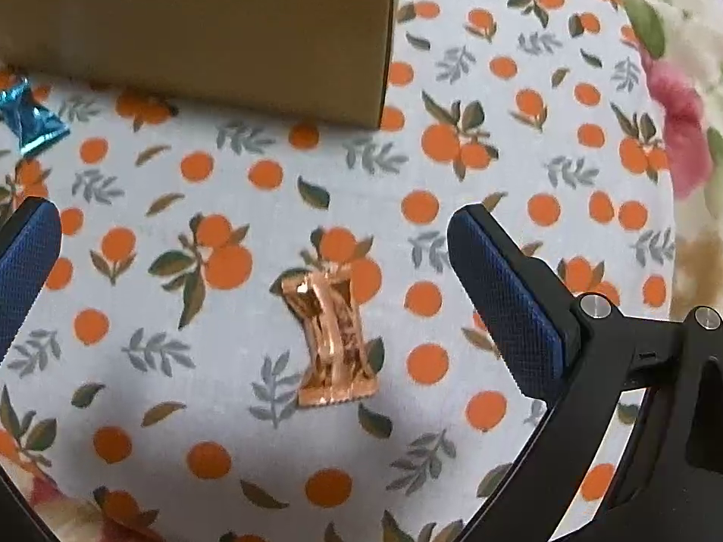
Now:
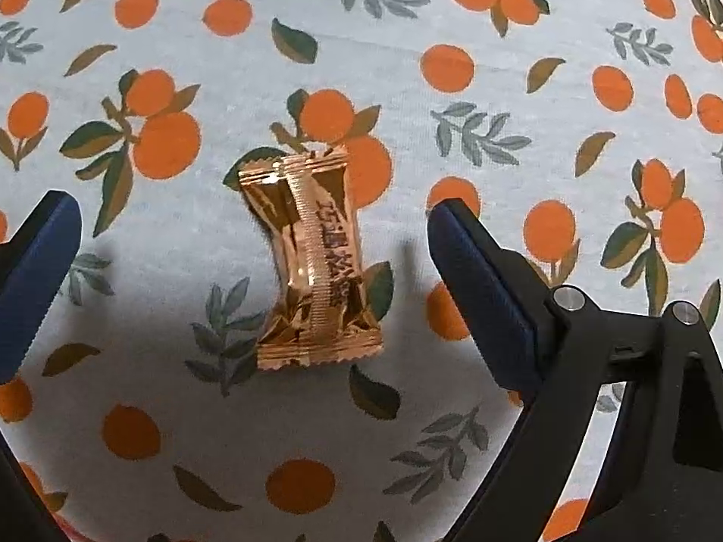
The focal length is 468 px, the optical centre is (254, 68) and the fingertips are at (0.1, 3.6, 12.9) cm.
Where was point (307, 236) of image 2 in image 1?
[327, 322]
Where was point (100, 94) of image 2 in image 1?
[175, 231]
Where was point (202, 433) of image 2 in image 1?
[260, 455]
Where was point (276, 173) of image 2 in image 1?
[305, 284]
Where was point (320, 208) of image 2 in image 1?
[335, 305]
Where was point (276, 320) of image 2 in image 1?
[309, 376]
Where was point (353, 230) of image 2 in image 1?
[357, 318]
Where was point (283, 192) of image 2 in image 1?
[311, 296]
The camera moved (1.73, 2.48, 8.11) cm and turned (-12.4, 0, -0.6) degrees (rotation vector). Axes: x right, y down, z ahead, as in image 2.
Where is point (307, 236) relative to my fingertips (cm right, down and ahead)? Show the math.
Same point in image 1: (327, 322)
Lens distortion: too large to triangulate
Depth ≈ 13.0 cm
Right of the camera ≈ 1.6 cm
Down from the camera ≈ 4.9 cm
From the fingertips = (right, down, depth) − fingertips = (1.6, 4.9, 13.0) − (0.1, 3.6, 12.9) = (1.5, 1.3, 0.1) cm
Between the fingers? maybe
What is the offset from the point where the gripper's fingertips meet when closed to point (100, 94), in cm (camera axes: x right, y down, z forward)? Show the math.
Same point in image 1: (175, 231)
Lens distortion: small
Without the rotation = (175, 231) rotated by (12.4, 0, 0.6) degrees = (178, 123)
Parallax in x = 178 − 100 = 78 px
Pixels from centre = 178 − 254 = -76 px
Depth = (focal length × move right − pixels from centre × move ahead) / parallax = (468 × 1.73 − (-76) × 8.11) / 78 = (809.64 − (-616.36)) / 78 = 1426 / 78 = 18.3 cm
Right of the camera ≈ -6.3 cm
Down from the camera ≈ 1.0 cm
From the fingertips = (right, down, depth) − fingertips = (-6.3, 1.0, 18.3) − (0.1, 3.6, 12.9) = (-6.4, -2.6, 5.4) cm
Between the fingers? no
